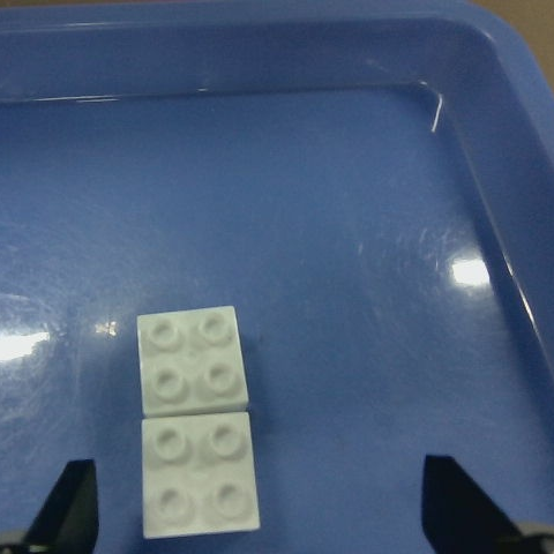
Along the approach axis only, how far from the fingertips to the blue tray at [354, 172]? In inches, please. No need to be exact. 3 in ahead.
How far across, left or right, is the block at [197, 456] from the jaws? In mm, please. That's 17 mm to the left.
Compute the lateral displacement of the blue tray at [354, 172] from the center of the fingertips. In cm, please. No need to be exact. Around 5 cm to the right.
